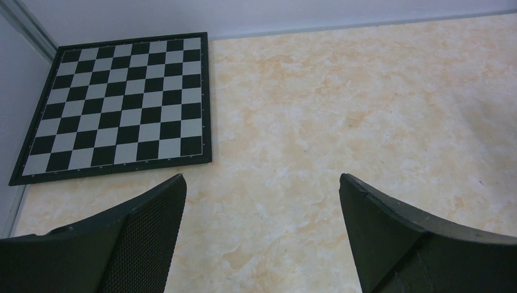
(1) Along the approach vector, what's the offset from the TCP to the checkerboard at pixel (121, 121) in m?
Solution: 0.248
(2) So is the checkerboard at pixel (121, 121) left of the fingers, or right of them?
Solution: left
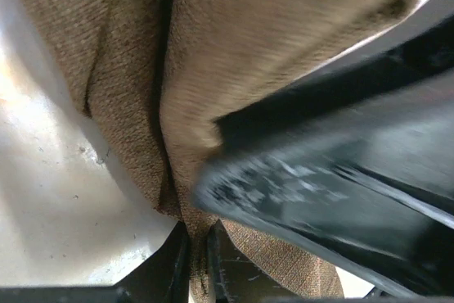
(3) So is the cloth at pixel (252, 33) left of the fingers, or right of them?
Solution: right
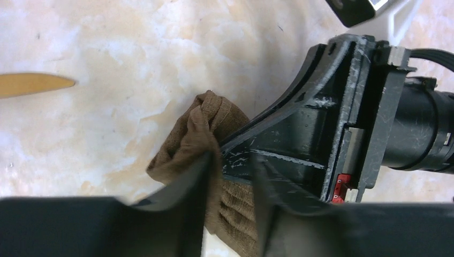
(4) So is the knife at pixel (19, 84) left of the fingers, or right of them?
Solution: left
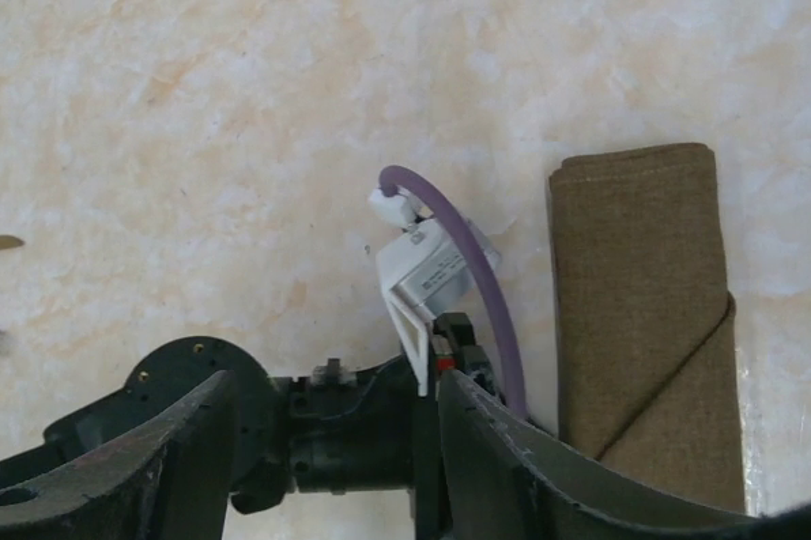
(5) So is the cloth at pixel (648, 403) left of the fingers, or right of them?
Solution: right
